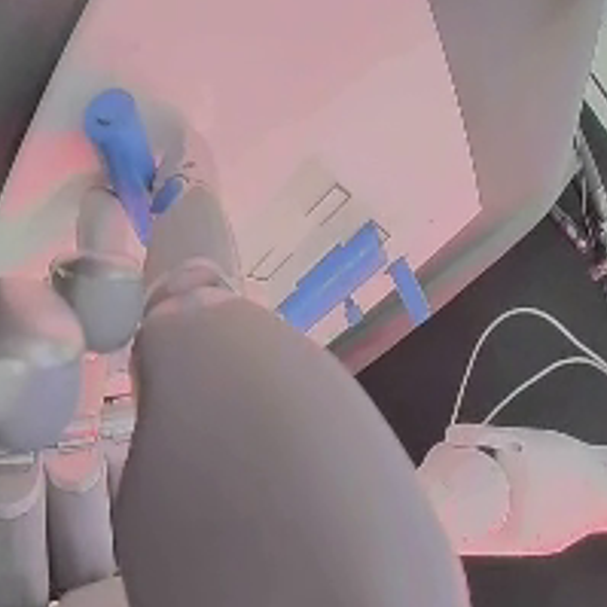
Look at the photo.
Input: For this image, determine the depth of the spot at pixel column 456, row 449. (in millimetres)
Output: 418 mm
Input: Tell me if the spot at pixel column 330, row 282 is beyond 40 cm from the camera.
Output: nope
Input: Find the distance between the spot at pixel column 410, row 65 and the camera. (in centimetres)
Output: 16.5 cm
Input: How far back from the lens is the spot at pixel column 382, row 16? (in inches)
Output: 5.3 in
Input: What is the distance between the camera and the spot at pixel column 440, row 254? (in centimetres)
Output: 44.2 cm
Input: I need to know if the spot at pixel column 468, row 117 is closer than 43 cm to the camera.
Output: yep
